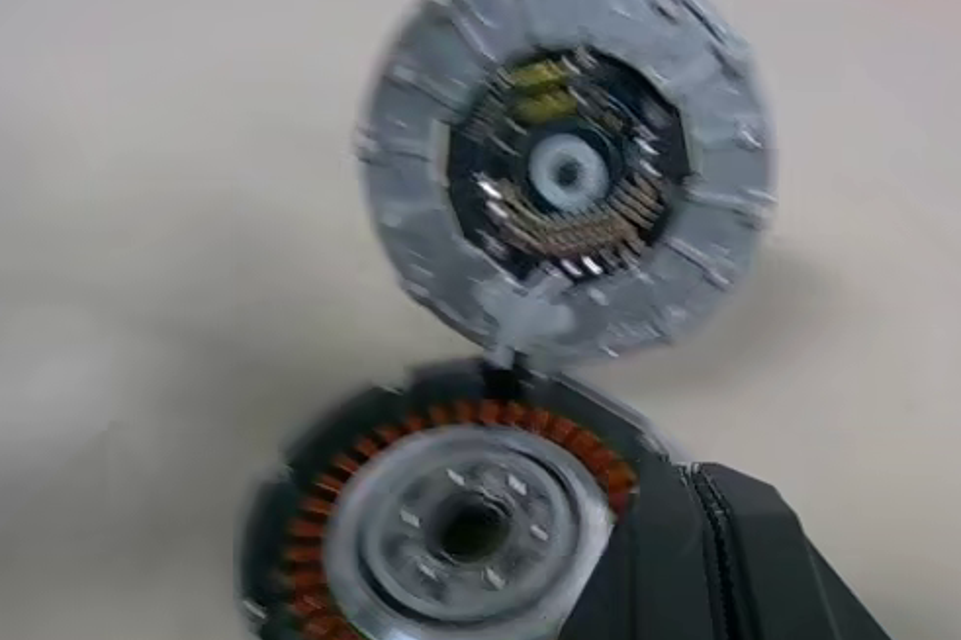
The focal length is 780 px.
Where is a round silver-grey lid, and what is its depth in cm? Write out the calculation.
Position in the image: (564, 175)
Endpoints: (372, 209), (760, 104)
Span in pixels = √((760 − 372)² + (209 − 104)²) = 402 px
Real span ≈ 9.0 cm
Distance from the camera = focal length × real span ÷ span in pixels = 780 × 9.0 ÷ 402 = 17.5 cm
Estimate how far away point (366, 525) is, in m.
0.16
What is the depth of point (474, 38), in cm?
16.5
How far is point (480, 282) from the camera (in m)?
0.18
